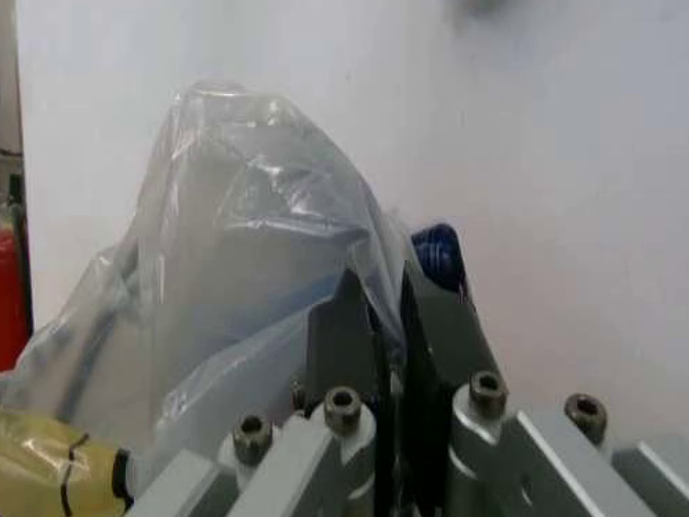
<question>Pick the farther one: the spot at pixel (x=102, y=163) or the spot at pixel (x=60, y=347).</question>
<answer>The spot at pixel (x=102, y=163).</answer>
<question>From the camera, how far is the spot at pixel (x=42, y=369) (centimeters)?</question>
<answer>18.5 cm.</answer>
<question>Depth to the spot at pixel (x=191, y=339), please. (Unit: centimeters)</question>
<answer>15.4 cm.</answer>
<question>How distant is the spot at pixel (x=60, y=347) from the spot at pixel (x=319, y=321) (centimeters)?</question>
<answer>14.3 cm.</answer>
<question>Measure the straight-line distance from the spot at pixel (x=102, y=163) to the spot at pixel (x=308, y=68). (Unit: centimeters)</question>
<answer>37.1 cm.</answer>
